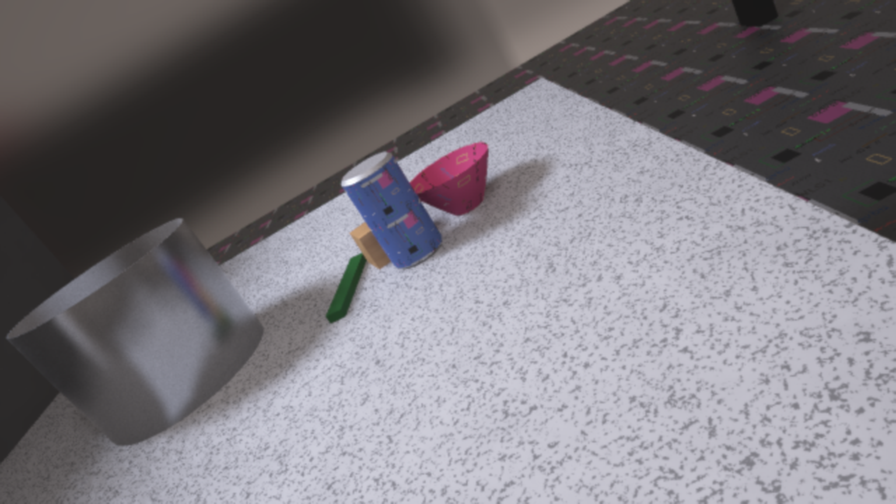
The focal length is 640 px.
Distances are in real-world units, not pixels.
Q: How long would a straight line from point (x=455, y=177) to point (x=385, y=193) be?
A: roughly 9 cm
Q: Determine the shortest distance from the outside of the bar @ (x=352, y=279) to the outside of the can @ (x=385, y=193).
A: roughly 5 cm
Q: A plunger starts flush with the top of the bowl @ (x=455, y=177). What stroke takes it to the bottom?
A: roughly 6 cm
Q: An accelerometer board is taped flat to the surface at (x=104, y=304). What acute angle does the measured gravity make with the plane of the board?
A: roughly 0 deg
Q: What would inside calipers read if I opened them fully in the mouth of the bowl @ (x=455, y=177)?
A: roughly 11 cm
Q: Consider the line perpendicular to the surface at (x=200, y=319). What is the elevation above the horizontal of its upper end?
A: roughly 1 deg
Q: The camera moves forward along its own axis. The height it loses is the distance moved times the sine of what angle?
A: roughly 21 deg
